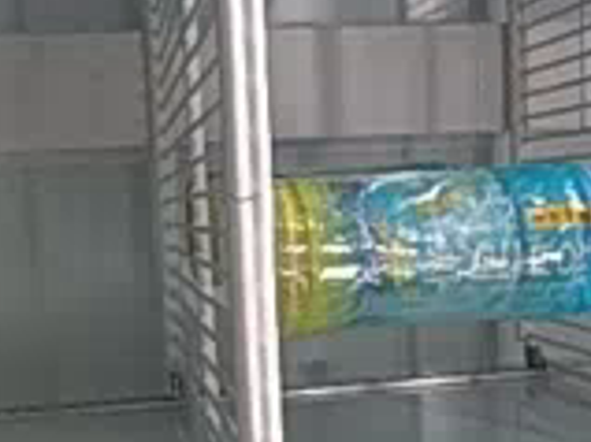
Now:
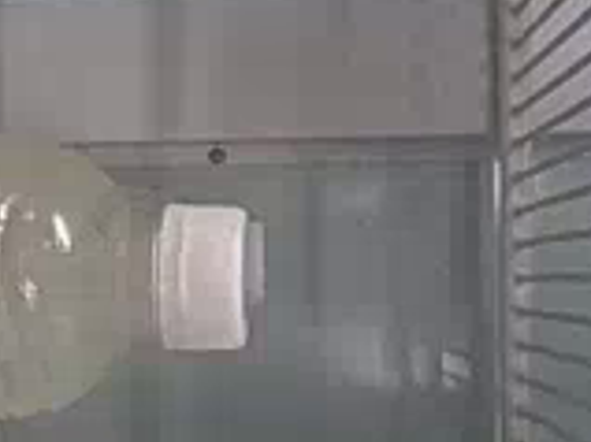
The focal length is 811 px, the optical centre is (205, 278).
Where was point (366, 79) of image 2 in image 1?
[58, 107]
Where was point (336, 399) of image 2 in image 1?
[54, 337]
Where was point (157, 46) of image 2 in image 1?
out of view
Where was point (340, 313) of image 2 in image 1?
[53, 276]
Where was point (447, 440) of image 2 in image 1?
[134, 360]
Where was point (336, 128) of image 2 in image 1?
[38, 143]
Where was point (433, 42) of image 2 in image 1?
[104, 79]
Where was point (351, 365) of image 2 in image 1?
[63, 313]
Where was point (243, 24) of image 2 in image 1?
out of view
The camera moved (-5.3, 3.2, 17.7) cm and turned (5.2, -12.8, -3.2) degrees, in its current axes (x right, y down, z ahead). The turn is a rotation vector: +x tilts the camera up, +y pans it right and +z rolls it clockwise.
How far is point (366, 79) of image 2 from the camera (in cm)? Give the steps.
In image 1: (58, 107)
Lens distortion: small
Corrected for the turn = (58, 107) rotated by (-5.2, 12.8, 3.2) degrees = (249, 182)
Parallax in x = 249 - 366 = -117 px
Pixels from centre = 249 - 205 = 44 px
Depth = (focal length * move right - pixels from centre * move ahead) / parallax = (811 * (-5.3) - 44 * 17.7) / (-117) = (-4298.3 - 778.8) / (-117) = -5077.1 / (-117) = 43.4 cm
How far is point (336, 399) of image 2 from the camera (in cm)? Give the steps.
In image 1: (54, 337)
Lens distortion: small
Corrected for the turn = (54, 337) rotated by (-5.2, 12.8, 3.2) degrees = (231, 407)
Parallax in x = 231 - 336 = -105 px
Pixels from centre = 231 - 205 = 26 px
Depth = (focal length * move right - pixels from centre * move ahead) / parallax = (811 * (-5.3) - 26 * 17.7) / (-105) = (-4298.3 - 460.2) / (-105) = -4758.5 / (-105) = 45.3 cm
